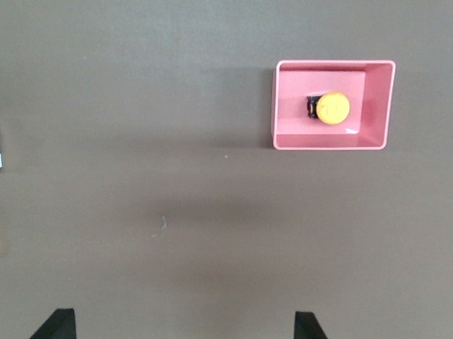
Vertical offset of the yellow button w.r.t. gripper axis, tool frame. I need it in inches.
Answer: up by 4.8 in
Quick check: fingertips to the yellow button, along the approach axis, how far (inches)?
Answer: roughly 11.7 in
How far to the left or right of where the gripper is pointing is the yellow button (inches)?
Answer: right by 6.2 in
